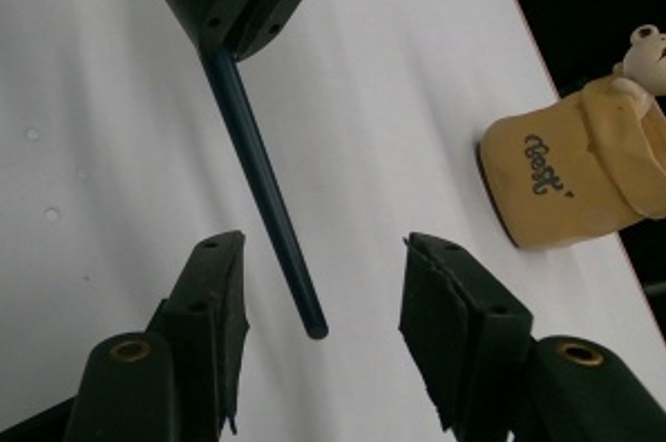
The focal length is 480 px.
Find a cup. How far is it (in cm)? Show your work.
Pixel: (586, 173)
Endpoints: (574, 91), (656, 217)
Apparent size = sqrt((656 - 574)^2 + (217 - 91)^2) = 150 px
Real size ≈ 7.3 cm
Depth = focal length * real size / apparent size = 480 * 7.3 / 150 = 23.4 cm
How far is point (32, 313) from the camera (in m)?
0.108
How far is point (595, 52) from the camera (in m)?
1.603
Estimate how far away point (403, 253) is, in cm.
20.2
